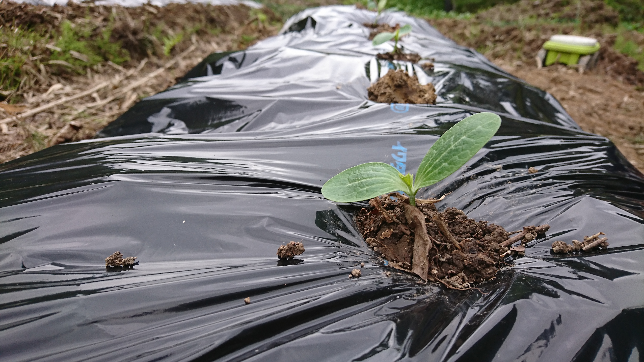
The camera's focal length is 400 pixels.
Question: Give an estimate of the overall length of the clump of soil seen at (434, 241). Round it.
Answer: 10 cm

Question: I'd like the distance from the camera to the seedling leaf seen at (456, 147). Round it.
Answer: 23 cm

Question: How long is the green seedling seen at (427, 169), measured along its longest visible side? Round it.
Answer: 11 cm

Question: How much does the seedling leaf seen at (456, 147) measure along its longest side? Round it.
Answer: 6 cm

